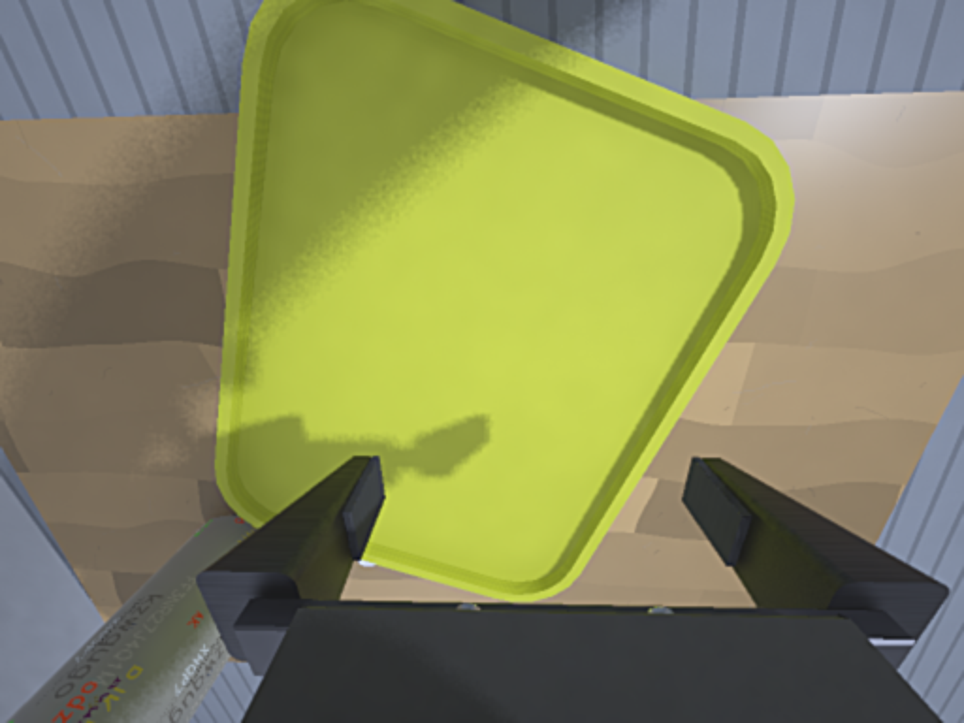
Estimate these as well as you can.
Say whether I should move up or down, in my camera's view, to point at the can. down
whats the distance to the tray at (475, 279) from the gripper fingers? 106 mm
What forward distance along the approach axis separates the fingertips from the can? 11 mm
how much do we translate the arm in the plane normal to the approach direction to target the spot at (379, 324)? left: 75 mm, up: 25 mm
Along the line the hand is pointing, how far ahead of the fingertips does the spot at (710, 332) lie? 82 mm
